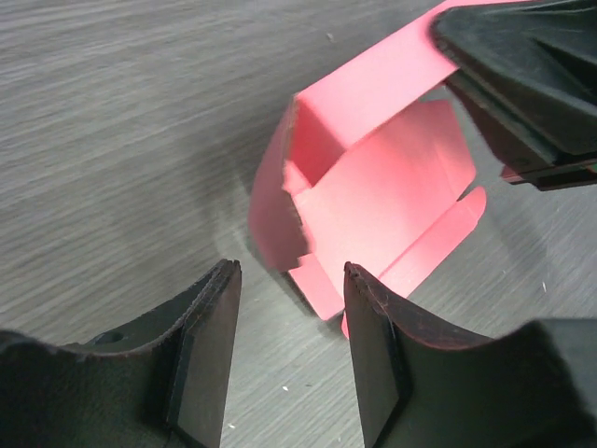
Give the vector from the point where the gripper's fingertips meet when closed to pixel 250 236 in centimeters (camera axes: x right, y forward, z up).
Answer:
(-2.4, 5.8, 1.2)

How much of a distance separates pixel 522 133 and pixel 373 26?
0.160 m

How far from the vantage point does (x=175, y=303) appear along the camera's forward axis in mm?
97

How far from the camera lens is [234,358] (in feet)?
0.648

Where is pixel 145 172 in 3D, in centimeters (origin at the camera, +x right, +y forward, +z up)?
(-7.9, 18.7, 2.8)

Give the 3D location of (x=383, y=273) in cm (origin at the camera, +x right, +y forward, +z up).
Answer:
(5.5, 23.9, -3.1)

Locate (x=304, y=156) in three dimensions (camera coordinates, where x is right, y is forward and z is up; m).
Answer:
(0.002, 0.127, 0.024)

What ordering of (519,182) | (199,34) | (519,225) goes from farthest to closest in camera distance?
(519,225), (199,34), (519,182)

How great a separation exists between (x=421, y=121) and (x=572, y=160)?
0.119 meters

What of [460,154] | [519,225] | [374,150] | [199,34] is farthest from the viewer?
[519,225]

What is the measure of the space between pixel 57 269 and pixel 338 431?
0.178 metres

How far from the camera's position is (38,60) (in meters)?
0.171

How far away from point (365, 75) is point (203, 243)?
12.1 centimetres

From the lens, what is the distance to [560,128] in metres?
0.136

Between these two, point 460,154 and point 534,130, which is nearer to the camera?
point 534,130

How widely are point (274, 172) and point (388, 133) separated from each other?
135 mm

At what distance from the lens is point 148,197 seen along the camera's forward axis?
0.613ft

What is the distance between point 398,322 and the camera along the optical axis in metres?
0.083

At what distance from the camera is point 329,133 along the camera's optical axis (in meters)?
0.113

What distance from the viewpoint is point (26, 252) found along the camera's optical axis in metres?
0.163

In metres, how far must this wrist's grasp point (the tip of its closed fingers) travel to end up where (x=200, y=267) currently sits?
0.067

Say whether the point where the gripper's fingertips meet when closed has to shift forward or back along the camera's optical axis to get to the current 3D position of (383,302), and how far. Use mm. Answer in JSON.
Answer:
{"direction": "back", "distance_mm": 52}

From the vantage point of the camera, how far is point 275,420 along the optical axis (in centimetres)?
20.4

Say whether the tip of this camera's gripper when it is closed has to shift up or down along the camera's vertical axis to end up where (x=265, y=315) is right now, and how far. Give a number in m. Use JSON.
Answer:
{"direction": "down", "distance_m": 0.033}

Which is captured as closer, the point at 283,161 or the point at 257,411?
the point at 283,161

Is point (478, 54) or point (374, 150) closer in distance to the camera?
point (478, 54)

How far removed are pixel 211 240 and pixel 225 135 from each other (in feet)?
0.196
